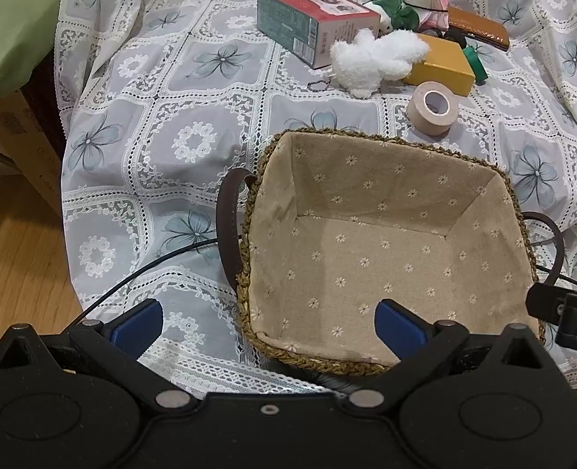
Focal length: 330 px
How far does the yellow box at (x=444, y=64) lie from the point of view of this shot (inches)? 11.7 inches
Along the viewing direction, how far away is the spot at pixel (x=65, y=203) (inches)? 11.3 inches
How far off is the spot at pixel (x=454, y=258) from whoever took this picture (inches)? 11.5 inches
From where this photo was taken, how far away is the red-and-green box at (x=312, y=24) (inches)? 11.4 inches
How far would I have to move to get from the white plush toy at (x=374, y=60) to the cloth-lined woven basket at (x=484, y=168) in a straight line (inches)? 5.8 inches
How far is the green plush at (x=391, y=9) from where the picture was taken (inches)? 13.4 inches
